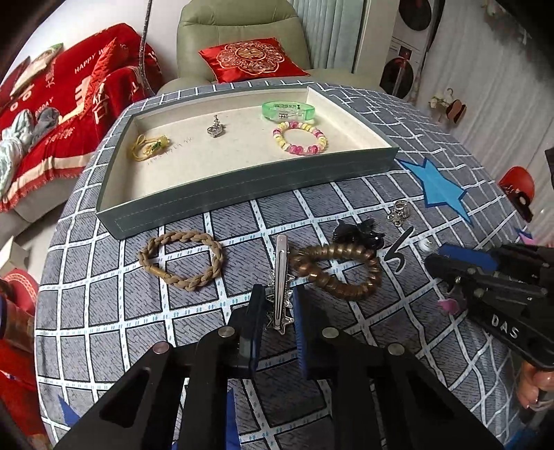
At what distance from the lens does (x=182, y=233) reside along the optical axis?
146 mm

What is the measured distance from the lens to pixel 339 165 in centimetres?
17.9

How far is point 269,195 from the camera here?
180mm

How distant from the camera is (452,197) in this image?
0.214 m

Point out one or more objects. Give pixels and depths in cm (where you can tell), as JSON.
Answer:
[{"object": "silver star hair clip", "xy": [280, 277], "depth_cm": 12.8}, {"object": "silver pendant", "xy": [216, 127], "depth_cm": 23.0}, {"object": "bronze coil bracelet", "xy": [341, 273]}, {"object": "grey tray", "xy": [242, 183], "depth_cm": 15.5}, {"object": "red cushion", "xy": [251, 59], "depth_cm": 68.9}, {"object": "red-covered sofa", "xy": [52, 103]}]

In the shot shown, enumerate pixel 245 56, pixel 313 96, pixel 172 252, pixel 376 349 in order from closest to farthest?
pixel 376 349 → pixel 172 252 → pixel 313 96 → pixel 245 56

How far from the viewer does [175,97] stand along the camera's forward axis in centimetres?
34.2

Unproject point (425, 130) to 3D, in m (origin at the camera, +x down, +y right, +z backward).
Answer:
(-0.232, 0.318, -0.343)

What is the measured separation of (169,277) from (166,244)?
0.032 m

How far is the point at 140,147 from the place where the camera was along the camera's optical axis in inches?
8.41

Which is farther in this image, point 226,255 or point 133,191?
point 133,191

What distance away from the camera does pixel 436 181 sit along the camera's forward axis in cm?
22.8

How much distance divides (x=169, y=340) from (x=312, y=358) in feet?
0.296

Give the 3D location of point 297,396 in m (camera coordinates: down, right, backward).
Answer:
(0.089, 0.010, -0.095)

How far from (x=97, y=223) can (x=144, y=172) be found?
0.242ft

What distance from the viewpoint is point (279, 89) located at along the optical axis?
0.285 m

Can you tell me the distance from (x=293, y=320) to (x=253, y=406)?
0.058m

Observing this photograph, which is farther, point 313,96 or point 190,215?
point 313,96
